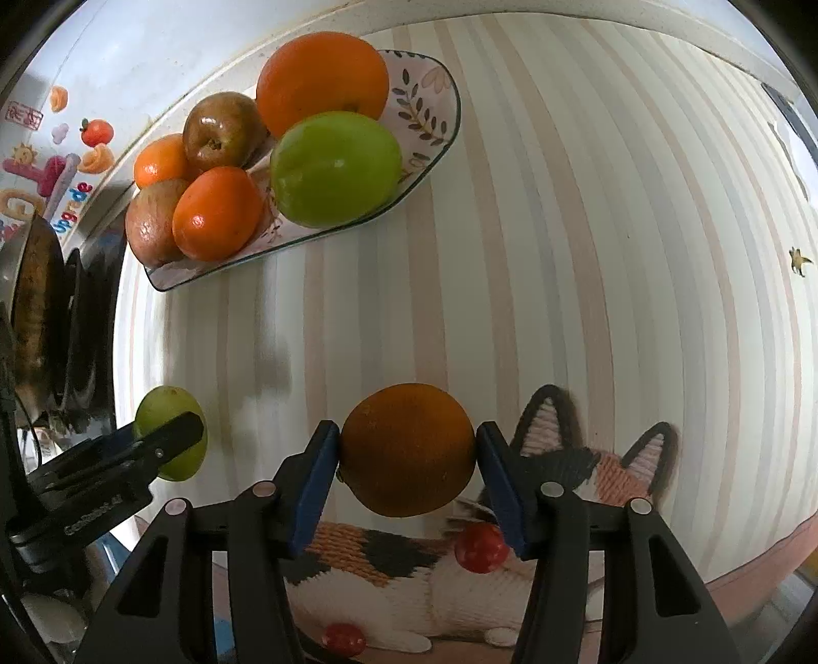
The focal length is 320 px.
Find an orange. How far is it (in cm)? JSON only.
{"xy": [407, 450], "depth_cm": 9.3}
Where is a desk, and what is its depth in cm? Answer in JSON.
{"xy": [587, 255], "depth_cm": 13.3}
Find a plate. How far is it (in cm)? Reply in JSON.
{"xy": [429, 102], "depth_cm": 14.2}
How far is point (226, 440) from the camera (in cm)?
18.5
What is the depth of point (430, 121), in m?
0.14
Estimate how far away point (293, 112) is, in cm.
11.3
